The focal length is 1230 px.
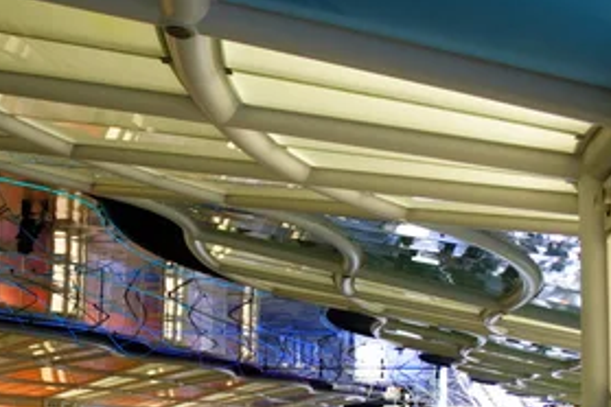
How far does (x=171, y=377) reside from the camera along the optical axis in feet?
132

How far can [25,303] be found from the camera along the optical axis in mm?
33362

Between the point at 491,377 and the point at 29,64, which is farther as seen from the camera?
the point at 491,377

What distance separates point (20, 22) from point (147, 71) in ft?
2.82

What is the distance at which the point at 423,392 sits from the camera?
214ft

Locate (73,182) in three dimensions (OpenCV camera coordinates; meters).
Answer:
(-2.63, -0.24, 13.90)

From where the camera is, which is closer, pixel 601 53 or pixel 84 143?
pixel 601 53

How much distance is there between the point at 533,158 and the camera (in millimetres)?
7328

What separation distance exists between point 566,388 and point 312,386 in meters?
12.7

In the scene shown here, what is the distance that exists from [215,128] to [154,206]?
756 cm

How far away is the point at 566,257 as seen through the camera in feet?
49.8

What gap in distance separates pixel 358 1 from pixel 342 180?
4995mm

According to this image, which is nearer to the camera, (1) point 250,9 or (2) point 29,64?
(1) point 250,9

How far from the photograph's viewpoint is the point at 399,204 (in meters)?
12.3

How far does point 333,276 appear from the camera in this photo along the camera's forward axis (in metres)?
21.2

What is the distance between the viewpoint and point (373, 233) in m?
16.1

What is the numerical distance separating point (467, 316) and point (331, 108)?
15.7 metres

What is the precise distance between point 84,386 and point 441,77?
113 feet

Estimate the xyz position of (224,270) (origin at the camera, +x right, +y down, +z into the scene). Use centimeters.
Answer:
(-149, 123, 2279)

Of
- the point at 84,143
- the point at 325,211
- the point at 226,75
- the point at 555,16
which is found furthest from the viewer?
the point at 325,211

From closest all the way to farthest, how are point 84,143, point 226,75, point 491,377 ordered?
point 226,75 < point 84,143 < point 491,377

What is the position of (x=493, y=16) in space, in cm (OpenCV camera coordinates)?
(74, -74, 511)

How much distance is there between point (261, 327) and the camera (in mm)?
48169
